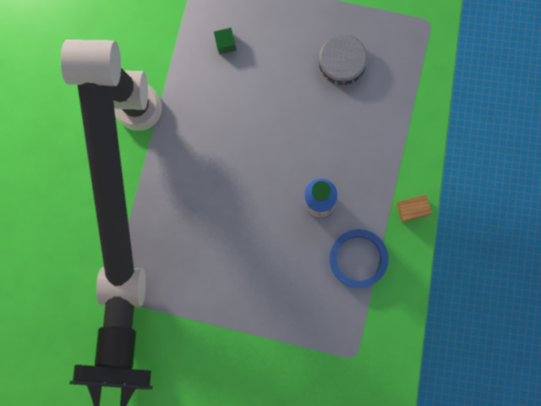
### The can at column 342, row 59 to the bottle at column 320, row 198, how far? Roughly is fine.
1 foot.

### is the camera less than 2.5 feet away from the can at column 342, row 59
No.

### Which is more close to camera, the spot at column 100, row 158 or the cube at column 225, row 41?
The spot at column 100, row 158.

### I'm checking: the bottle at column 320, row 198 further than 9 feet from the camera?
No.

